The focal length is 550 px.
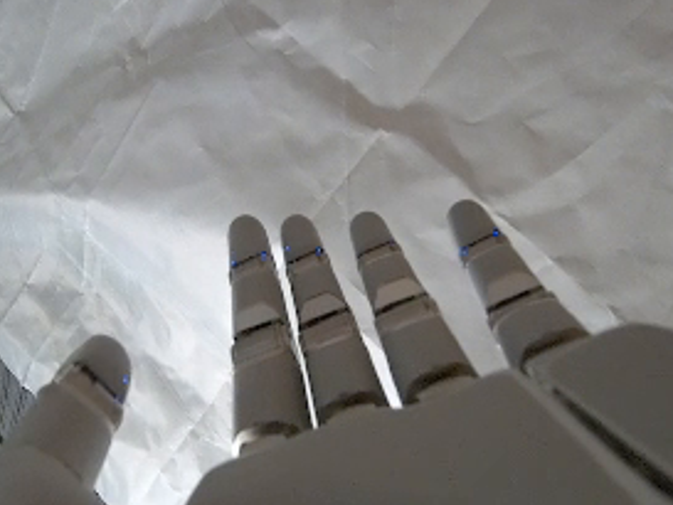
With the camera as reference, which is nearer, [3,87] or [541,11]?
[541,11]

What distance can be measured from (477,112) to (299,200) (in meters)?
0.15

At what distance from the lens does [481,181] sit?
17.25 inches

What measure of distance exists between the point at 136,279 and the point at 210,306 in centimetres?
12.1

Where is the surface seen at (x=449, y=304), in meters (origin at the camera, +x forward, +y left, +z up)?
(0.435, -0.083, -0.037)

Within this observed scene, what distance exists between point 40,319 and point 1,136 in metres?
0.26

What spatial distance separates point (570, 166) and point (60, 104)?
587mm

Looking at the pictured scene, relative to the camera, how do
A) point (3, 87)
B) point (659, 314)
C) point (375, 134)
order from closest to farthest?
point (659, 314)
point (375, 134)
point (3, 87)

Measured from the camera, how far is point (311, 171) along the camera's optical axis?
48.2cm

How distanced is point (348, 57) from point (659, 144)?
0.24 meters

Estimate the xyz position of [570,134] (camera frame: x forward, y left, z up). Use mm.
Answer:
(426, -164, 77)

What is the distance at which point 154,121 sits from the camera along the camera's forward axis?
1.864ft

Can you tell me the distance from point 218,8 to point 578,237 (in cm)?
38.8

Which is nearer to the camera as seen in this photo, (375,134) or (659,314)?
(659,314)

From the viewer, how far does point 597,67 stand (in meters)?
0.43

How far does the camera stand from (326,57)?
0.49 m

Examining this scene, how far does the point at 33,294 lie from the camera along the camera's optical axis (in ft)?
2.39

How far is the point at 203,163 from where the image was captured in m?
0.53

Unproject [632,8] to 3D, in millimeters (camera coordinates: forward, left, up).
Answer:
(423, -201, 156)

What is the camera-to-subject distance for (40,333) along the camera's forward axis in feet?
2.35

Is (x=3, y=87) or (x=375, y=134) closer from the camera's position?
(x=375, y=134)

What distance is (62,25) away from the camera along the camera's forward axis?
673 mm

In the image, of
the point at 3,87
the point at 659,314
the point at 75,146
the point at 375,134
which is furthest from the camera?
the point at 3,87
